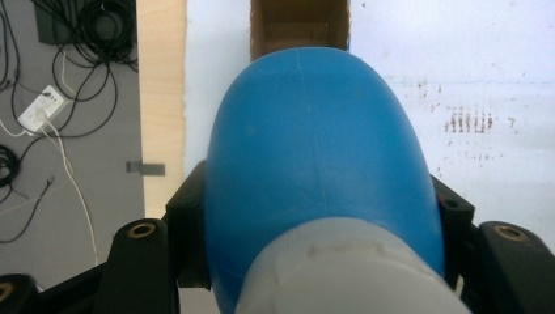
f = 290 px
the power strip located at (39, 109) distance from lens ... 48.2 inches
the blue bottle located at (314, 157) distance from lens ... 2.8 inches
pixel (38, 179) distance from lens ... 50.4 inches
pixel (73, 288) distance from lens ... 2.6 inches
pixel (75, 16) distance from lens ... 43.9 inches
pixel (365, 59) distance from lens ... 17.7 inches
